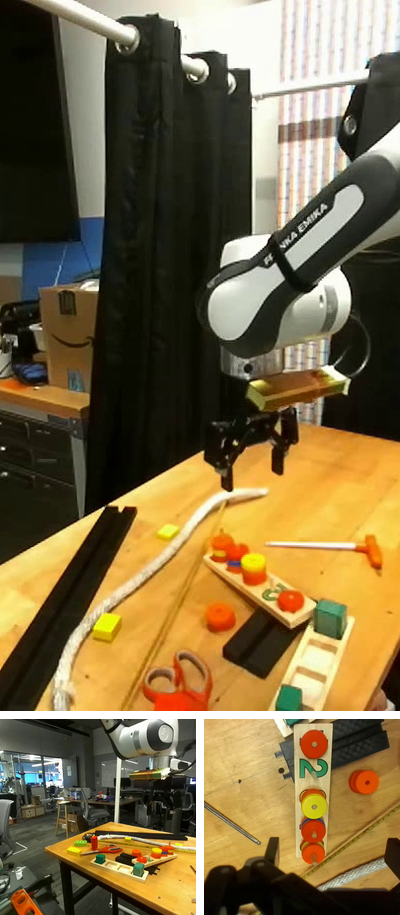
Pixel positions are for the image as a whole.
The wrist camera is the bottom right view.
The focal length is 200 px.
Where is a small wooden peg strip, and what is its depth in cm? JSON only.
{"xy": [297, 781], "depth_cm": 29.7}
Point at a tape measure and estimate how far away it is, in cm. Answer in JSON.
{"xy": [365, 830], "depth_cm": 33.9}
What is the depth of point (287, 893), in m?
0.085
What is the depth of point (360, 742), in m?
0.292
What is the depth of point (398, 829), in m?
0.354
